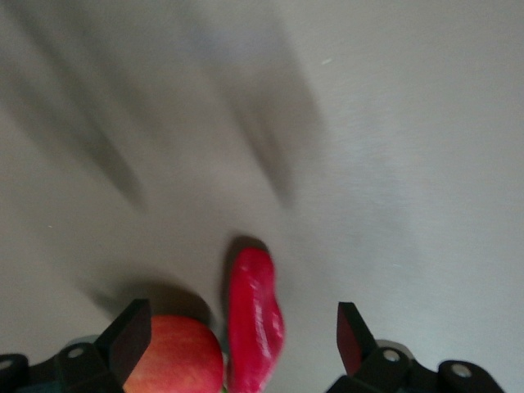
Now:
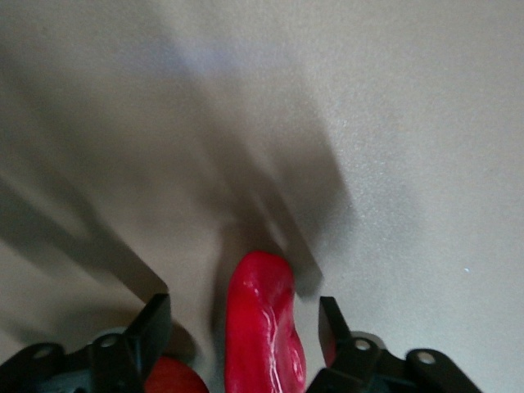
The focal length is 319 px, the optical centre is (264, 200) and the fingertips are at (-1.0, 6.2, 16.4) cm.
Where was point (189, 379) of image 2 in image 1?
[206, 336]
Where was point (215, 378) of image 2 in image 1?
[224, 338]
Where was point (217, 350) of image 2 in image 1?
[225, 316]
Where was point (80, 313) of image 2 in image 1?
[133, 283]
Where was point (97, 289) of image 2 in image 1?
[146, 266]
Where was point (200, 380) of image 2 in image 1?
[214, 337]
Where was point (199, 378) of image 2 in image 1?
[213, 336]
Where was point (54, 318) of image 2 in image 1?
[116, 286]
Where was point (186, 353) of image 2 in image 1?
[203, 317]
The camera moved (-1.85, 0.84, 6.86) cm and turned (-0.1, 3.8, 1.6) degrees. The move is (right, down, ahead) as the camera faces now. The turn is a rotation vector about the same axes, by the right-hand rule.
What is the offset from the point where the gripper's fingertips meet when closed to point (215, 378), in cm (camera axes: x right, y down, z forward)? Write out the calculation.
In image 1: (224, 338)
Lens distortion: small
Without the rotation = (224, 338) rotated by (0.1, -3.8, -1.6) degrees = (206, 340)
Shift in y = 340 − 378 = -38 px
Pixels from centre = 340 − 200 = 140 px
Depth = (focal length × move down − pixels from centre × move ahead) / shift = (319 × 0.84 − 140 × 6.86) / (-38) = (267.96 − 960.4) / (-38) = -692.44 / (-38) = 18.2 cm
Right of the camera = (x − centre x) × depth / focal length = (215 − 264) × 18.2 / 319 = -2.8 cm
Down from the camera = (y − centre y) × depth / focal length = (378 − 200) × 18.2 / 319 = 10.2 cm
Offset = (right, down, depth) − fingertips = (-2.8, 10.2, 18.2) − (-1.0, 6.2, 16.4) = (-1.8, 4.0, 1.8) cm
Between the fingers? no
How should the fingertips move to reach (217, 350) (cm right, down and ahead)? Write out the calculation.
In image 1: (225, 316)
Lens distortion: small
Without the rotation = (225, 316) rotated by (0.1, -3.8, -1.6) degrees = (207, 318)
Shift in y = 318 − 350 = -32 px
Pixels from centre = 318 − 200 = 118 px
Depth = (focal length × move down − pixels from centre × move ahead) / shift = (319 × 0.84 − 118 × 6.86) / (-32) = (267.96 − 809.48) / (-32) = -541.52 / (-32) = 16.9 cm
Right of the camera ≈ -2.5 cm
Down from the camera ≈ 8.1 cm
Offset = (right, down, depth) − fingertips = (-2.5, 8.1, 16.9) − (-1.0, 6.2, 16.4) = (-1.5, 1.9, 0.5) cm
Between the fingers? no
